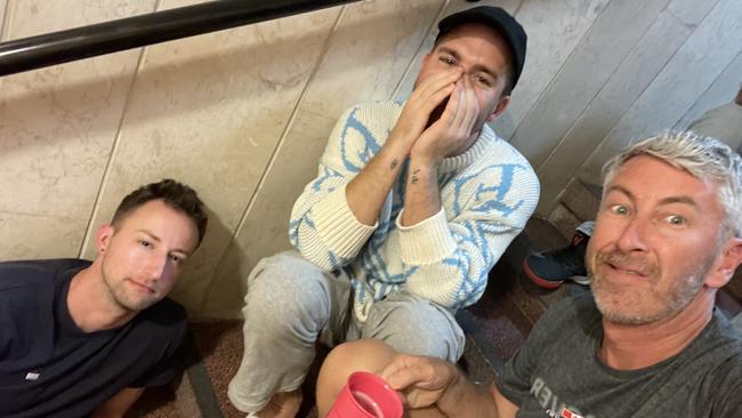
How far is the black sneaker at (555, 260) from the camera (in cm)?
153.5
